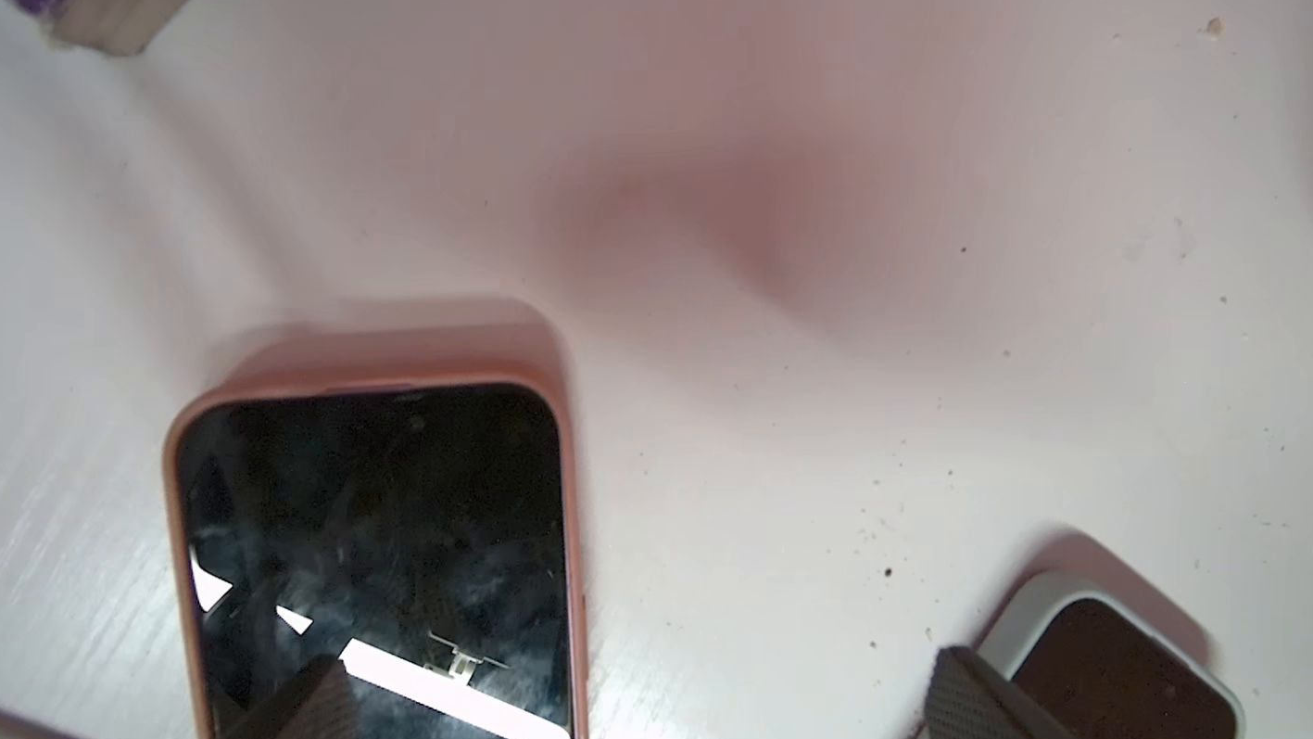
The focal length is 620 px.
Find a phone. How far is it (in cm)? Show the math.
Pixel: (372, 505)
Opposite edges: (187, 640), (582, 626)
Span in the image = √((582 − 187)² + (640 − 626)²) = 395 px
True span ≈ 7.5 cm
Depth = focal length × true span / span in the image = 620 × 7.5 / 395 = 11.8 cm
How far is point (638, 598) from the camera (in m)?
0.14
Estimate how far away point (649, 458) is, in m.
0.14
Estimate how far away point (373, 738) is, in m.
0.13
